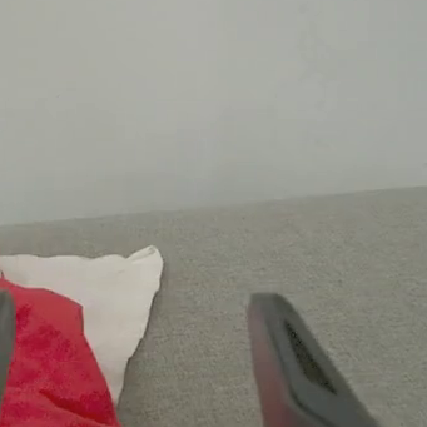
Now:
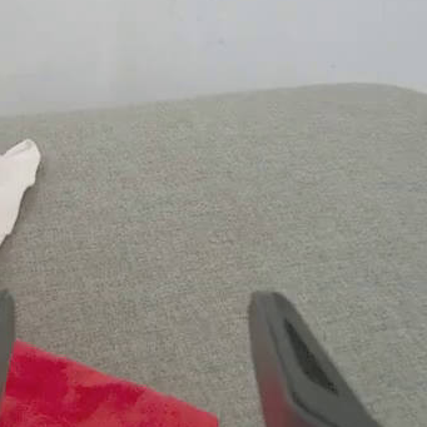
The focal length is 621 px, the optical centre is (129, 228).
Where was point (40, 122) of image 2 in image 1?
[153, 223]
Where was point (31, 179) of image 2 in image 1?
[157, 284]
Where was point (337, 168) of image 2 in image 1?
out of view
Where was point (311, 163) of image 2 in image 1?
[418, 273]
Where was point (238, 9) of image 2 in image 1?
[335, 113]
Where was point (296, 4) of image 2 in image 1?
[391, 108]
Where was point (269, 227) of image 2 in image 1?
[384, 339]
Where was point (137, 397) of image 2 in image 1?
out of view
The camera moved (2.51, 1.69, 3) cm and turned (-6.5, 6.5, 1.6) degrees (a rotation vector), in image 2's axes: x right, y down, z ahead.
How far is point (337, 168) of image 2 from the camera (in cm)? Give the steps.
Same point in image 1: out of view, so can't triangulate
Estimated depth ≈ 34.0 cm
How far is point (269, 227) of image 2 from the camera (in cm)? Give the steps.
Same point in image 1: (384, 339)
Lens distortion: small
With the camera's turn undone = (384, 339) rotated by (6.5, -6.5, -1.6) degrees = (304, 259)
Shift in x = 304 - 269 = 35 px
Pixels from centre = 304 - 129 = 175 px
Depth = (focal length × move right - pixels from centre × move ahead) / shift = (621 × 2.51 - 175 × 3) / 35 = (1558.71 - 525) / 35 = 1033.71 / 35 = 29.5 cm
